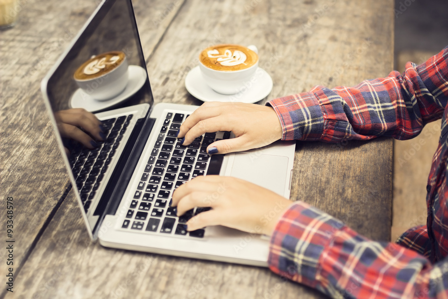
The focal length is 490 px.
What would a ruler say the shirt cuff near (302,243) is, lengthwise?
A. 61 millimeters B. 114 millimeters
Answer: B. 114 millimeters
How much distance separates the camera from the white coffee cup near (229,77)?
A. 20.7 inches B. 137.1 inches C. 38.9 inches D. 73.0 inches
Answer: C. 38.9 inches
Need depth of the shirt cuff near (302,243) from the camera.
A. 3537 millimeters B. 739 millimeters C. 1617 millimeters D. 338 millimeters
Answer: B. 739 millimeters
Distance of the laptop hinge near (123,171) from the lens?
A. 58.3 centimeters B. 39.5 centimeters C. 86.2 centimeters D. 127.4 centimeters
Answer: C. 86.2 centimeters
